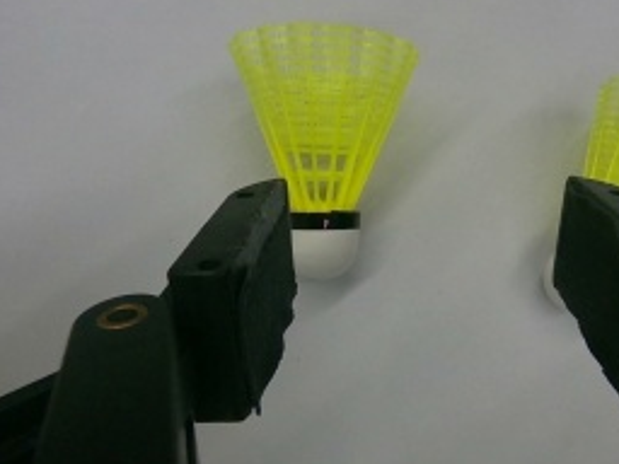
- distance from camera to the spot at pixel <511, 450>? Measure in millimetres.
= 183
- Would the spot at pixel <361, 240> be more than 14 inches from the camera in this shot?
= no
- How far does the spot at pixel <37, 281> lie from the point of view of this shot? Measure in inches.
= 8.1
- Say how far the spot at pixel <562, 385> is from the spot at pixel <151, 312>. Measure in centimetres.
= 16.7
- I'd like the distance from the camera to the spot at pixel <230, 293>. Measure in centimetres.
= 7.8
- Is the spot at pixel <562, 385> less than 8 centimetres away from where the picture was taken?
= no
